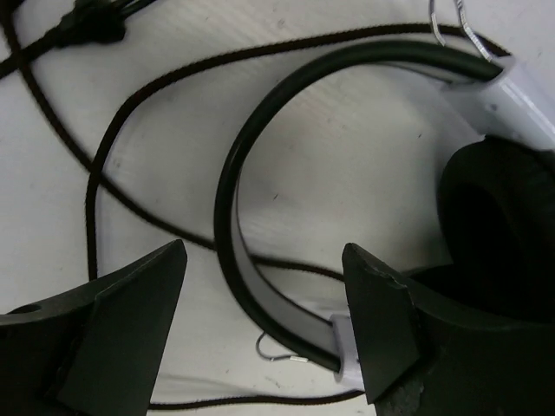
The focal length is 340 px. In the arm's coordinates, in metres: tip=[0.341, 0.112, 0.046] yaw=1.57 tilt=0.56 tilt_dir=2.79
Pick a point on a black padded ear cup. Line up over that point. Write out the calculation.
Black padded ear cup: at (496, 197)
Spot straight below the gripper: (253, 223)
Gap right in the picture ≈ 0.100 m
Gap up in the picture ≈ 0.025 m
Picture right, in the arm's axes = (cos(yaw), sin(yaw)) = (cos(1.57), sin(1.57)) = (0.001, 1.000)
Picture up, in the arm's axes = (-sin(yaw), cos(yaw)) = (-1.000, 0.001)
Move = gap right × picture right + gap up × picture up = 0.100 × (0.001, 1.000) + 0.025 × (-1.000, 0.001) = (-0.025, 0.100) m
Goal = tip + move = (0.341, 0.112) + (-0.025, 0.100) = (0.316, 0.212) m
Distance to move = √((-0.025)² + 0.100²) = 0.103 m
Lined up to begin with (within 0.02 m)? 0.103 ≥ 0.02, so no
